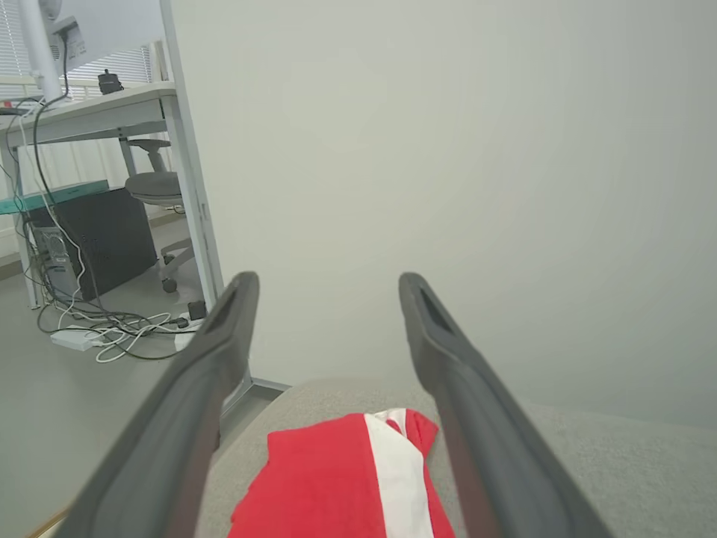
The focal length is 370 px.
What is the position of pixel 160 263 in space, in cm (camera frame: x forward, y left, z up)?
(201.9, 112.5, 3.3)

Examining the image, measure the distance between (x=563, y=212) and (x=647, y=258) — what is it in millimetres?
124

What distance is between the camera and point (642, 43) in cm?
43.3

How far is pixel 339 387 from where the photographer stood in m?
0.44

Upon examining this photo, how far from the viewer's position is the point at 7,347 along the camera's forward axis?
129.1 centimetres

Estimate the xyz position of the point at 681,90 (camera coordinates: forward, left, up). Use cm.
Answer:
(43.5, -38.8, 21.4)

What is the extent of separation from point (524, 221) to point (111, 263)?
1.81 metres

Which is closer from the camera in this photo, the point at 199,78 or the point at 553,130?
the point at 553,130

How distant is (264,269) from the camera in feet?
2.50

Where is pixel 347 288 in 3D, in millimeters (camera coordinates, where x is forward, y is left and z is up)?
(704, 21, -35)

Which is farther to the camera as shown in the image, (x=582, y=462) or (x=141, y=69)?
(x=141, y=69)

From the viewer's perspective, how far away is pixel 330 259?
69.7cm

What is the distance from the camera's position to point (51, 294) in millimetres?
1551

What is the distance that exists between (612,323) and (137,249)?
2.02 meters

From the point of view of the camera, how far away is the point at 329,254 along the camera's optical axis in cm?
69.2

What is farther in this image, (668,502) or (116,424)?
(116,424)

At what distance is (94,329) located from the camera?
1.29 metres

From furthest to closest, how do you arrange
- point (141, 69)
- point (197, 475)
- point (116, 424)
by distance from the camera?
point (141, 69)
point (116, 424)
point (197, 475)

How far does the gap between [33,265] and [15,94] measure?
1.21 metres

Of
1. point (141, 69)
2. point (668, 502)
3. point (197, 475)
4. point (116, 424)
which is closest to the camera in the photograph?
point (197, 475)

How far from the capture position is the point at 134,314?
4.772ft

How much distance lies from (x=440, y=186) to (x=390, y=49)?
0.22m

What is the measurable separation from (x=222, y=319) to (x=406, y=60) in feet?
1.83
